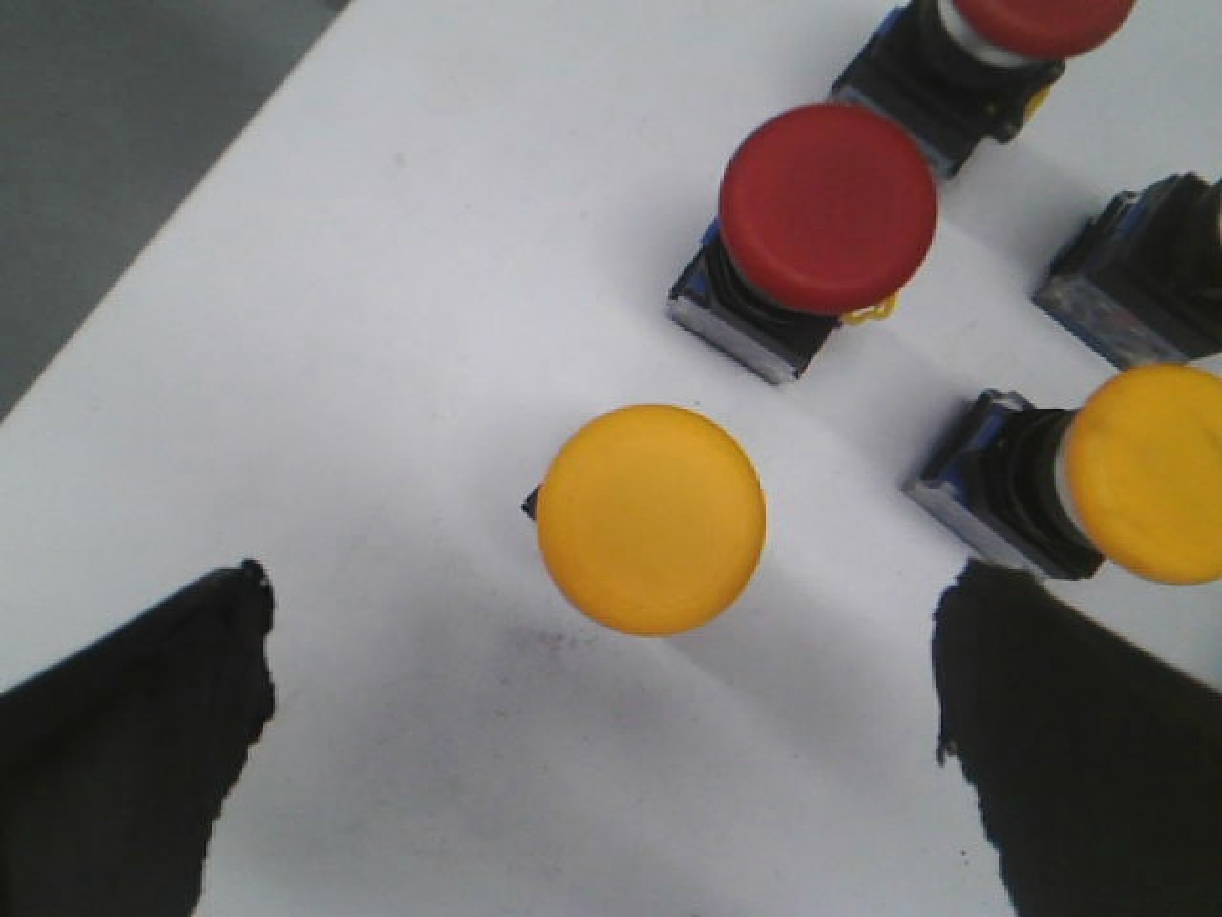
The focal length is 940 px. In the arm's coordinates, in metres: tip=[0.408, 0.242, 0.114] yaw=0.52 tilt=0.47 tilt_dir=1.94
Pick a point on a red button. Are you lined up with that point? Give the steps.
Red button: at (827, 207)
Going straight down, the gripper lands at: (561, 603)
Offset right in the image ≈ 0.039 m
Offset up in the image ≈ 0.076 m
Image right, in the arm's axes = (cos(yaw), sin(yaw)) = (cos(0.52), sin(0.52)) = (0.868, 0.497)
Image up, in the arm's axes = (-sin(yaw), cos(yaw)) = (-0.497, 0.868)
Move = offset right × image right + offset up × image up = 0.039 × (0.868, 0.497) + 0.076 × (-0.497, 0.868) = (-0.004, 0.085) m
New position = tip + move = (0.408, 0.242) + (-0.004, 0.085) = (0.404, 0.327) m
Length of the move = √((-0.004)² + 0.085²) = 0.085 m
Lined up (within 0.02 m)? 0.085 ≥ 0.02, so no
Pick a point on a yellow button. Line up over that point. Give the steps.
Yellow button: at (653, 518)
Going straight down, the gripper lands at: (561, 603)
Offset right in the image ≈ 0.010 m
Offset up in the image ≈ 0.021 m
Image right, in the arm's axes = (cos(yaw), sin(yaw)) = (cos(0.52), sin(0.52)) = (0.868, 0.497)
Image up, in the arm's axes = (-sin(yaw), cos(yaw)) = (-0.497, 0.868)
Move = offset right × image right + offset up × image up = 0.010 × (0.868, 0.497) + 0.021 × (-0.497, 0.868) = (-0.002, 0.023) m
New position = tip + move = (0.408, 0.242) + (-0.002, 0.023) = (0.406, 0.265) m
Length of the move = √((-0.002)² + 0.023²) = 0.023 m
Lined up before the move (within 0.02 m)? 0.023 ≥ 0.02, so no
